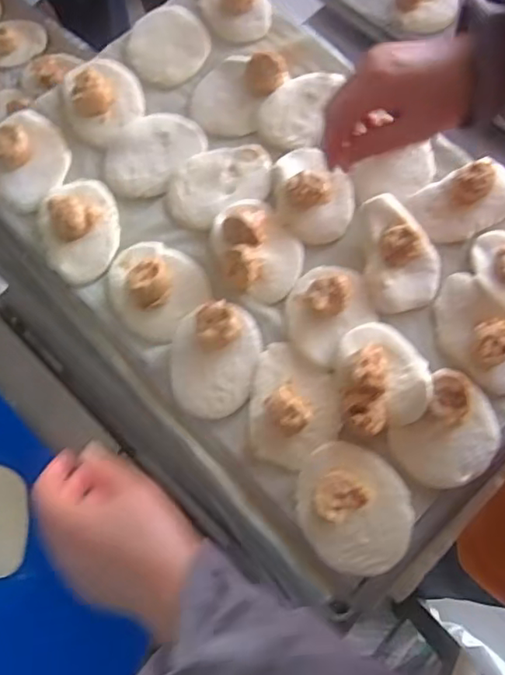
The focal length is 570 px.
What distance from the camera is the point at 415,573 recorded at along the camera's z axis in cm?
50.4

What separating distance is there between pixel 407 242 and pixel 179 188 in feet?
0.790

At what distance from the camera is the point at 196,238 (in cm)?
57.6

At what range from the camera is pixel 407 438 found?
507 millimetres

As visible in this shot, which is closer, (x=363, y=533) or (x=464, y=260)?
(x=363, y=533)

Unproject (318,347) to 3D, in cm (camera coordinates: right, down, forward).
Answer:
(6.2, 0.9, 52.6)

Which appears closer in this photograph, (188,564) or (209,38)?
(188,564)

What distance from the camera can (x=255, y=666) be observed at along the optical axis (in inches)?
12.24

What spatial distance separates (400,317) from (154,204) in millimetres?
278

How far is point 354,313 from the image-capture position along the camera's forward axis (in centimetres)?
53.2

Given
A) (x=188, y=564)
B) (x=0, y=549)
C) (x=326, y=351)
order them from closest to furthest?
(x=188, y=564) < (x=326, y=351) < (x=0, y=549)

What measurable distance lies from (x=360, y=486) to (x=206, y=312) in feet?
0.677

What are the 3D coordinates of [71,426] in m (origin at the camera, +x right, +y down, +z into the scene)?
(-0.193, 0.095, 0.631)

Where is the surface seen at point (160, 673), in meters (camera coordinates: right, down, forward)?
(-0.049, 0.182, 0.321)

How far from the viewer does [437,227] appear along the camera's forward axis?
55.7 cm

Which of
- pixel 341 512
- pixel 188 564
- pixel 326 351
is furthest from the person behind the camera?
pixel 326 351

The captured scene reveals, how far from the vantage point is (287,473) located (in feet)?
1.685

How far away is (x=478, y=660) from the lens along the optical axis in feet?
4.164

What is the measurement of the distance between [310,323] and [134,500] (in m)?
0.227

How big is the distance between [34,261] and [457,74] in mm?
442

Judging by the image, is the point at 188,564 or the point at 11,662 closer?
the point at 188,564

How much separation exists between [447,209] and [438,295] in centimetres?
9.2

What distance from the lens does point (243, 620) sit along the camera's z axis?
0.334 meters
